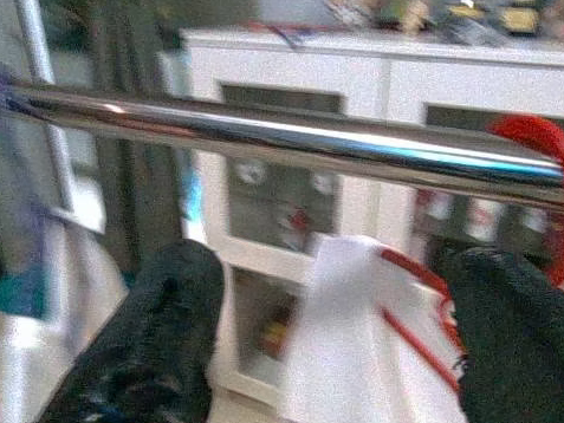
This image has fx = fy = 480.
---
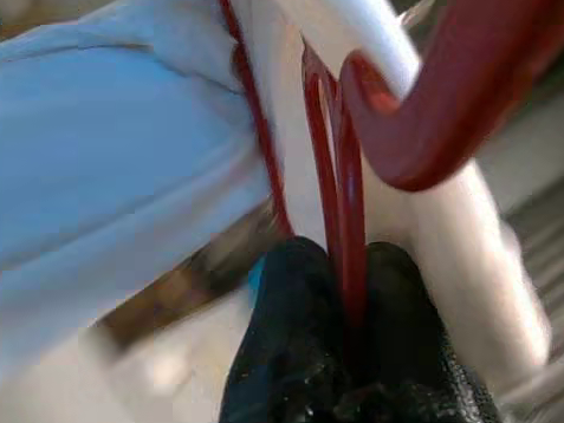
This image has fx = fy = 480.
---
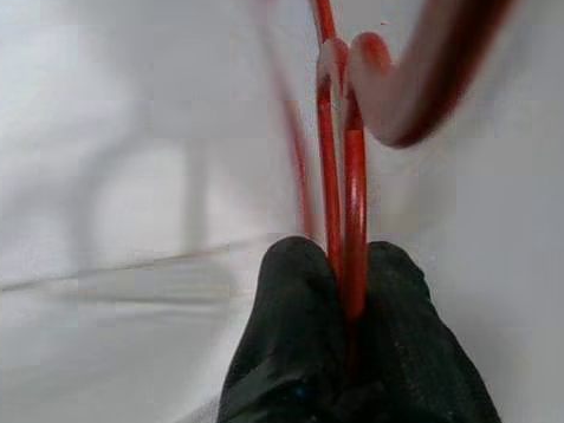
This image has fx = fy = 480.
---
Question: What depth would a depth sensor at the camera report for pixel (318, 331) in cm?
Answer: roughly 6.6 cm

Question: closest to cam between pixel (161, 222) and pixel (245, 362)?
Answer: pixel (245, 362)

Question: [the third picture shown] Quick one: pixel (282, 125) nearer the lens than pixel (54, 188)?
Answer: nope

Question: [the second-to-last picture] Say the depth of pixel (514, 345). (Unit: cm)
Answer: roughly 6.4 cm

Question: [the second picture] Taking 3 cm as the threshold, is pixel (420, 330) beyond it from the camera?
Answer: yep

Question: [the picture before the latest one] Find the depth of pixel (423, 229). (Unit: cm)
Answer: roughly 6.5 cm

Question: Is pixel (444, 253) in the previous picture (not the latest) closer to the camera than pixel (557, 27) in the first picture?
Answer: yep

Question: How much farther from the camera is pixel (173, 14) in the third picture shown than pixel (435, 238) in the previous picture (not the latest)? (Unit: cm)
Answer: 13.9 cm

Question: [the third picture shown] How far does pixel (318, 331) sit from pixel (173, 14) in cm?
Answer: roughly 17.5 cm

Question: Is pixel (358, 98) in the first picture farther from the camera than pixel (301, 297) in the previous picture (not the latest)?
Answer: yep

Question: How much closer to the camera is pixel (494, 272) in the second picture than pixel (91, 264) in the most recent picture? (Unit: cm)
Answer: 8.7 cm

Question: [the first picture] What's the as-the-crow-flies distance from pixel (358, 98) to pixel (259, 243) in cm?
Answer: roughly 35.5 cm

